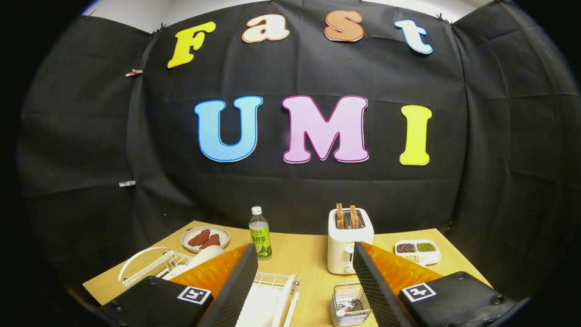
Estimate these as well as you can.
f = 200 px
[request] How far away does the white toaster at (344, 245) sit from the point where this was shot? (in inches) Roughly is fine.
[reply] 17 in
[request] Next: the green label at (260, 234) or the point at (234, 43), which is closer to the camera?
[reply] the green label at (260, 234)
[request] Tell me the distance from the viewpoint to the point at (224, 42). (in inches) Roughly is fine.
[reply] 29 in
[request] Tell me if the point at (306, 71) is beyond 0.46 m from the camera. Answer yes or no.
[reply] yes
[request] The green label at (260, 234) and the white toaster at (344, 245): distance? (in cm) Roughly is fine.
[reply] 24 cm
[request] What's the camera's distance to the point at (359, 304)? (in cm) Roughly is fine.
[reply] 31 cm
